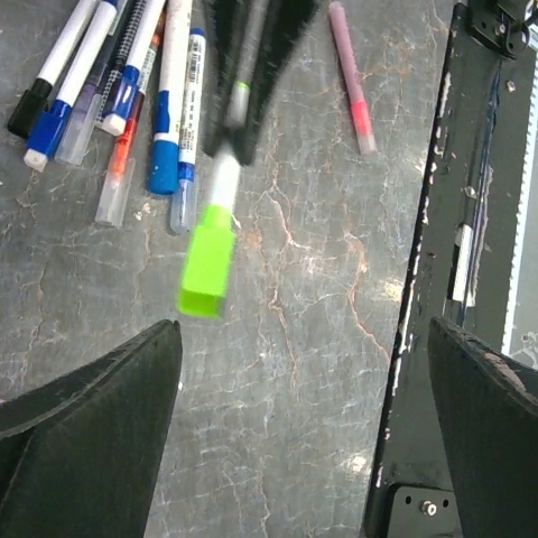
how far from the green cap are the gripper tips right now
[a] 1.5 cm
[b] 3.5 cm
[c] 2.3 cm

b

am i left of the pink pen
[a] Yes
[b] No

a

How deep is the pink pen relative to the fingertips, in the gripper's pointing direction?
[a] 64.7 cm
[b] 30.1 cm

b

